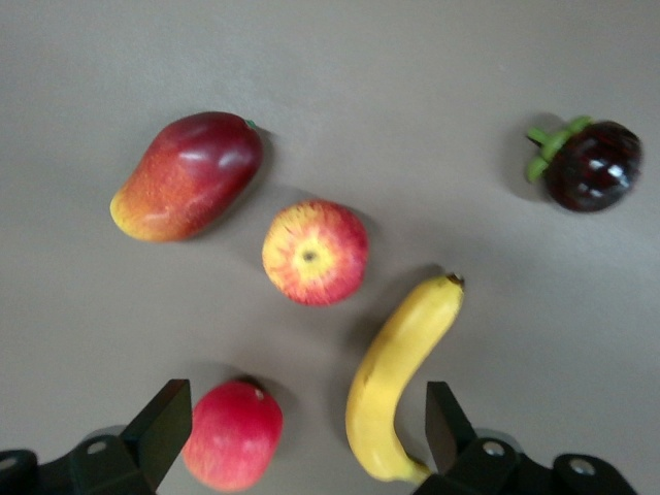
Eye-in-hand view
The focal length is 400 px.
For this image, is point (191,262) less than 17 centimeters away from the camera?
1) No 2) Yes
1

